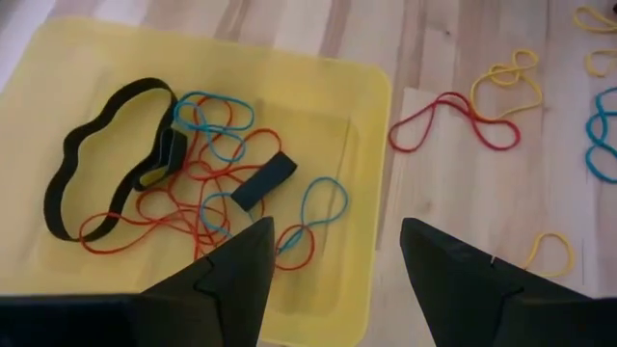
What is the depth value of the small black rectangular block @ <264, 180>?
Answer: 24 centimetres.
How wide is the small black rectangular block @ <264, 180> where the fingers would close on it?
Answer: 2 centimetres.
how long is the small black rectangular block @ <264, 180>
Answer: 5 centimetres.
